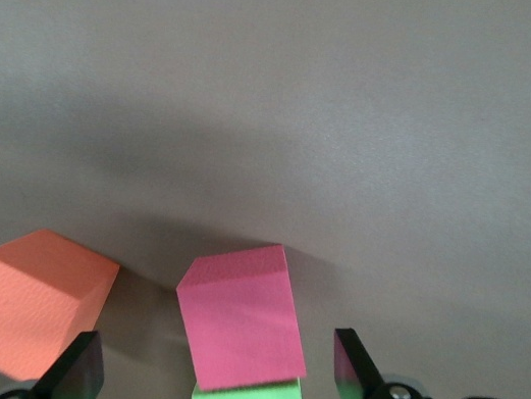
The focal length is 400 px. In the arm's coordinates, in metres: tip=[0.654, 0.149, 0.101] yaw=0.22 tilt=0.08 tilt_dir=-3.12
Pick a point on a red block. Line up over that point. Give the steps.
Red block: pixel (241, 315)
Going straight down, the gripper lands at: (229, 299)
Offset right in the picture: about 0.006 m
Offset up in the picture: about -0.010 m
Picture right, in the arm's axes = (cos(yaw), sin(yaw)) = (cos(0.22), sin(0.22)) = (0.976, 0.218)
Picture up, in the arm's axes = (-sin(yaw), cos(yaw)) = (-0.218, 0.976)
Move = offset right * picture right + offset up * picture up = 0.006 * (0.976, 0.218) + (-0.010) * (-0.218, 0.976) = (0.008, -0.008) m
Goal = tip + move = (0.654, 0.149) + (0.008, -0.008) = (0.662, 0.141) m
Length of the move = sqrt(0.008^2 + (-0.008)^2) = 0.011 m
Lined up before moving (within 0.02 m)? 0.011 < 0.02, so yes
